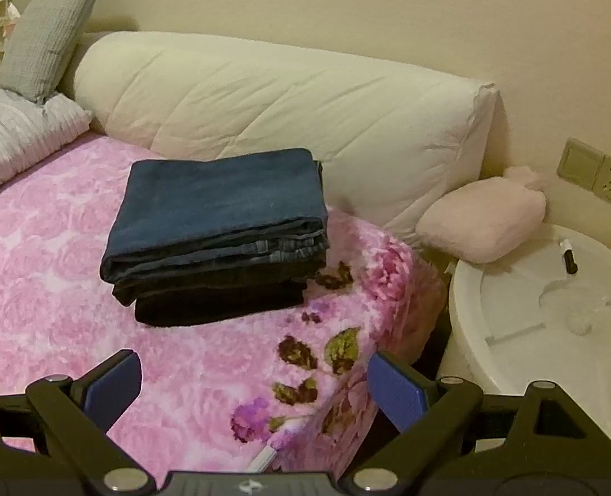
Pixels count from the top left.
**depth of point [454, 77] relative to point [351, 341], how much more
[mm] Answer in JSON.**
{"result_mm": 152}

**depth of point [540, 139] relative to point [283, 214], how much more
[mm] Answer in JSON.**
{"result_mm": 178}

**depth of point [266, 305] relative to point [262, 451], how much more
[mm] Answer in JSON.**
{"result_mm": 176}

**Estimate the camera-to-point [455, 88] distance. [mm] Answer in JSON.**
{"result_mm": 748}

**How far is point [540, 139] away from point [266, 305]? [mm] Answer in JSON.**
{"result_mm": 678}

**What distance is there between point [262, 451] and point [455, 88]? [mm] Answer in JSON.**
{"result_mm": 721}

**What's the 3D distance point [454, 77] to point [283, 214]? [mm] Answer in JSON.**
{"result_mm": 485}

